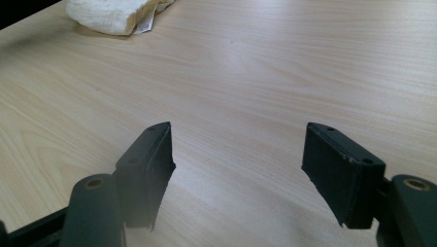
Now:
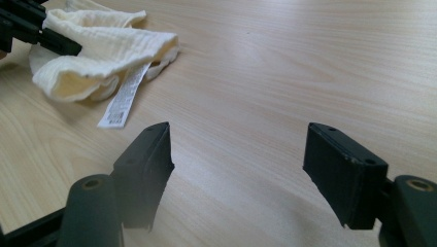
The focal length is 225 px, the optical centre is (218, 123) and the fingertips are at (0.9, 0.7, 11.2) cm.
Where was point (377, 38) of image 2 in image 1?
[353, 46]
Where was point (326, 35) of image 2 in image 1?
[304, 43]
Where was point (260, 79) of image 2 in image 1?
[242, 86]
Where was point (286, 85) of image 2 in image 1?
[266, 91]
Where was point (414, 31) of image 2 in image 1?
[388, 39]
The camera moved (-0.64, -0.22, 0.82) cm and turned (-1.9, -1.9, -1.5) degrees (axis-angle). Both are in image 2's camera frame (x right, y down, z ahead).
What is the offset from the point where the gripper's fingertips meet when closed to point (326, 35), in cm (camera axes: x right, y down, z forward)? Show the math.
Same point in image 1: (304, 43)
Lens distortion: small
With the camera's turn undone = (304, 43) rotated by (1.9, 1.9, 1.5) degrees = (316, 36)
Shift in x = 316 - 326 = -10 px
Pixels from centre = 316 - 218 = 98 px
Depth = (focal length * move right - pixels from centre * move ahead) / shift = (225 * (-0.64) - 98 * 0.82) / (-10) = (-144 - 80.36) / (-10) = -224.36 / (-10) = 22.4 cm
Right of the camera ~ 10.9 cm
Down from the camera ~ -8.8 cm
From the fingertips = (right, down, depth) - fingertips = (10.9, -8.8, 22.4) - (0.9, 0.7, 11.2) = (10.0, -9.5, 11.2) cm
Between the fingers? no
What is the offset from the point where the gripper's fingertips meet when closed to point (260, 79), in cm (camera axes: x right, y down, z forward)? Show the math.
Same point in image 1: (242, 86)
Lens distortion: small
With the camera's turn undone = (242, 86) rotated by (1.9, 1.9, 1.5) degrees = (251, 79)
Shift in x = 251 - 260 = -9 px, too small to triangulate
Depth by eye ~ 19.8 cm
Right of the camera = (x - centre x) * depth / focal length = (260 - 218) * 19.8 / 225 = 3.7 cm
Down from the camera = (y - centre y) * depth / focal length = (79 - 123) * 19.8 / 225 = -3.9 cm
From the fingertips = (right, down, depth) - fingertips = (3.7, -3.9, 19.8) - (0.9, 0.7, 11.2) = (2.8, -4.6, 8.6) cm
Between the fingers? no
